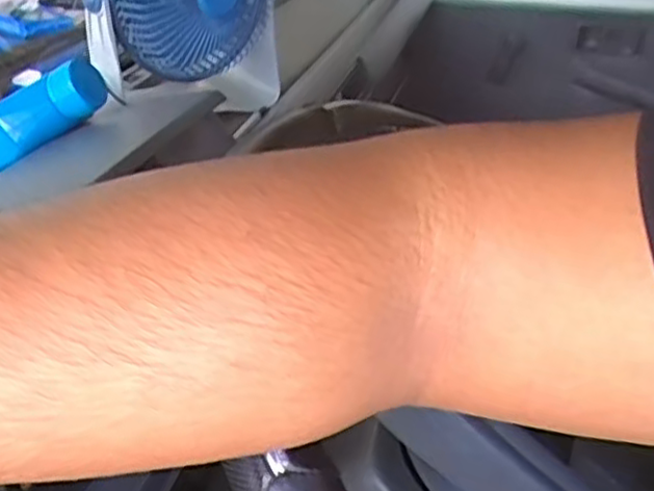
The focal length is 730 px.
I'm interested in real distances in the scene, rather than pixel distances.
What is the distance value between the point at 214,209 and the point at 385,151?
0.058 meters

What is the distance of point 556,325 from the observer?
19.7 centimetres

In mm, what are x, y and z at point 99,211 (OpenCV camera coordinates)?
(-62, -9, 195)

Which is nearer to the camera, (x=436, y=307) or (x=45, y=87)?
(x=436, y=307)

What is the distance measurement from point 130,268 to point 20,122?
40.0cm

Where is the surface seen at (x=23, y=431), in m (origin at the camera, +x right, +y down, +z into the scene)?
(-0.077, 0.047, 0.181)

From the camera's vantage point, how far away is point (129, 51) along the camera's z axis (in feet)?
2.095

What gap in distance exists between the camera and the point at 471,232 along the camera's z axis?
0.202 meters

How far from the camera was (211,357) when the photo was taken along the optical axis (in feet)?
0.599

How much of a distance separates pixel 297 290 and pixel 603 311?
0.078m

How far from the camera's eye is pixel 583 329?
0.635 feet

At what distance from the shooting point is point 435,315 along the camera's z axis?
0.681 ft

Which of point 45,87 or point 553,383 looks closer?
point 553,383

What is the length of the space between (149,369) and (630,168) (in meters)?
0.135

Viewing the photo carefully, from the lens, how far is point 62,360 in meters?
0.177

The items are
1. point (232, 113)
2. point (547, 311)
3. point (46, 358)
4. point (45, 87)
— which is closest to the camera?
point (46, 358)

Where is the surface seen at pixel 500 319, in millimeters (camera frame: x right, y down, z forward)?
(47, 20, 202)

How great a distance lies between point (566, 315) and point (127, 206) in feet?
0.395

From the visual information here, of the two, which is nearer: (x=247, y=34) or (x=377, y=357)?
(x=377, y=357)

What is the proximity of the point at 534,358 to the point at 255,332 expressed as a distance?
76 millimetres

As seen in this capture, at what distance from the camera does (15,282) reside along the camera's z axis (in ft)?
0.596

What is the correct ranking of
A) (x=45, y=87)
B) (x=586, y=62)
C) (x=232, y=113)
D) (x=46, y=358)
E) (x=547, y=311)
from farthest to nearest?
(x=586, y=62)
(x=232, y=113)
(x=45, y=87)
(x=547, y=311)
(x=46, y=358)

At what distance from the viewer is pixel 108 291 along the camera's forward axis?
7.10 inches
